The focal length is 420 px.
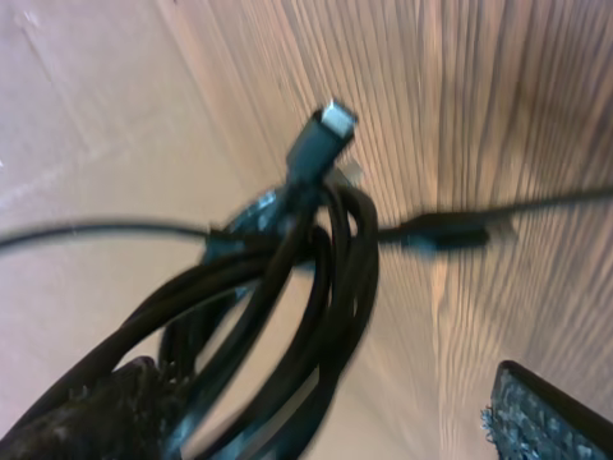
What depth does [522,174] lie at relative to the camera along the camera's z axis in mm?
157

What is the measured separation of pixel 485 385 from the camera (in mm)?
313

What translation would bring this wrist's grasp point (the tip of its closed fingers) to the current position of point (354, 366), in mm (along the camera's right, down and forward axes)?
(88, 230, 707)

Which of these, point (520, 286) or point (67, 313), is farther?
point (67, 313)

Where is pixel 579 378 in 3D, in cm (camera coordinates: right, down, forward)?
(14.2, 7.8, 20.6)

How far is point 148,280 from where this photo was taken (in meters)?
0.615

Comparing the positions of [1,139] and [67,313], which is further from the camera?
[67,313]

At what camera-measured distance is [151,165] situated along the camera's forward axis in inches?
20.76

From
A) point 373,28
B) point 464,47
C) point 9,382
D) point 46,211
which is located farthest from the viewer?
point 9,382

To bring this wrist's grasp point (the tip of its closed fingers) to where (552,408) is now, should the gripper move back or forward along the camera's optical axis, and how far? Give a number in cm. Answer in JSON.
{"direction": "back", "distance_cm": 2.7}

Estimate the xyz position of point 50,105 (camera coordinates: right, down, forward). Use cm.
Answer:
(-26.0, -12.7, 43.7)

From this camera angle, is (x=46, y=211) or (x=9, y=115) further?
(x=46, y=211)

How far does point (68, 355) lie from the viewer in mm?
605

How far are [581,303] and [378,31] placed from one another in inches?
5.83

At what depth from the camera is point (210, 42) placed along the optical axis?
14.48 inches

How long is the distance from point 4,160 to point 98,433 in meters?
0.473

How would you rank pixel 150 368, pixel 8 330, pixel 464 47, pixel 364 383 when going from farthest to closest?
pixel 364 383 > pixel 8 330 > pixel 464 47 > pixel 150 368

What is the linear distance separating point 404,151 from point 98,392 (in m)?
0.182

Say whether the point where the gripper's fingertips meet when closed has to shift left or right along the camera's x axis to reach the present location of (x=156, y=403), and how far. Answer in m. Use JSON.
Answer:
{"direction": "left", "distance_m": 0.038}

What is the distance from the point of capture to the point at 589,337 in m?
0.181

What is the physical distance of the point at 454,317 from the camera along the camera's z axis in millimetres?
288

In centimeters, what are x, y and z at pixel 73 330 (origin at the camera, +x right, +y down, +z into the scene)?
(-31.8, 13.8, 58.8)

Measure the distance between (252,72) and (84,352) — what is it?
0.499 m

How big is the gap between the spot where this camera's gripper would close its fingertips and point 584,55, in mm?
113

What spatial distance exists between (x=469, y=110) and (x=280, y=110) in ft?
0.624

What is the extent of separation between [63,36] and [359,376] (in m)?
0.726

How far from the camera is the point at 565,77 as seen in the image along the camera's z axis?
0.120 meters
